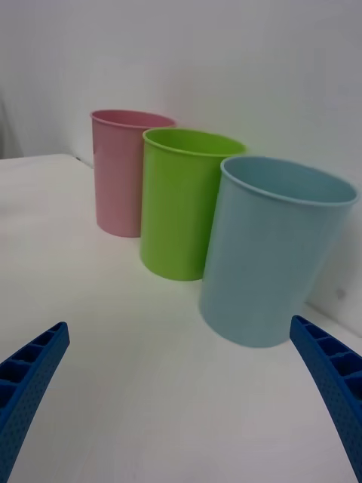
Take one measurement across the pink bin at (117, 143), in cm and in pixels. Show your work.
True size ≈ 25.5 cm
Edge pixels: (99, 225), (135, 111)
Size in pixels = sqrt((135 - 99)^2 + (225 - 111)^2) = 120 px
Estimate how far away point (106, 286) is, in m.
0.48
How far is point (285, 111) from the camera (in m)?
0.45
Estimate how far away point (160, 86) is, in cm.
62.3
